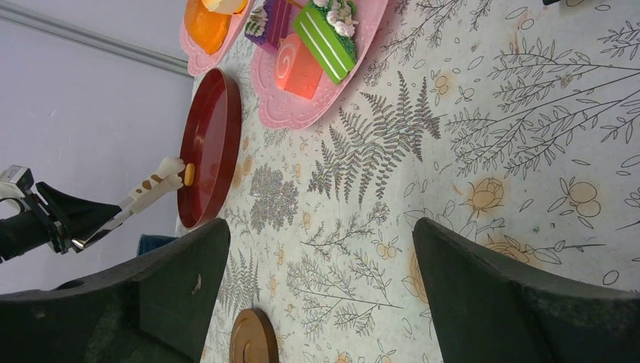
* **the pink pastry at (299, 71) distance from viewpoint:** 32.3 cm
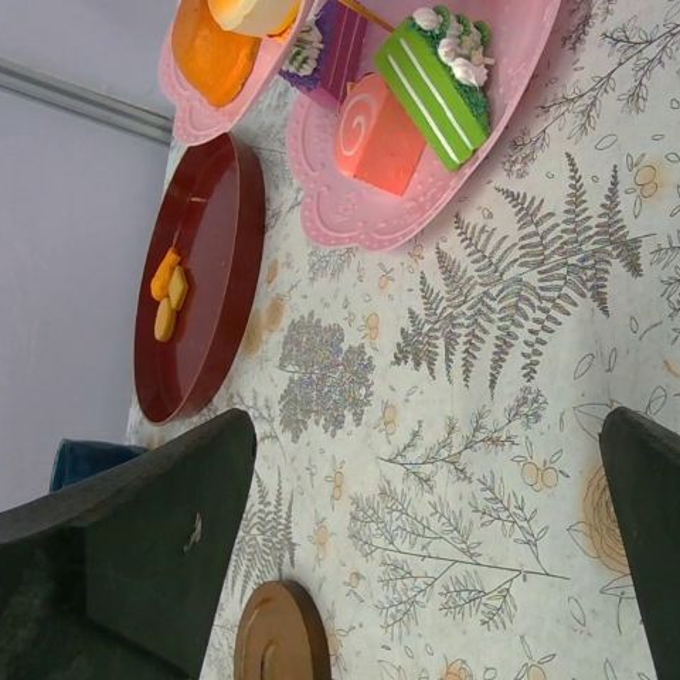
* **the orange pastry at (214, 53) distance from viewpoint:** 29.3 cm
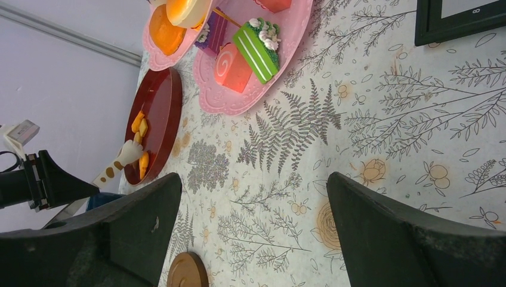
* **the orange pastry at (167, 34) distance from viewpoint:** 30.1 cm
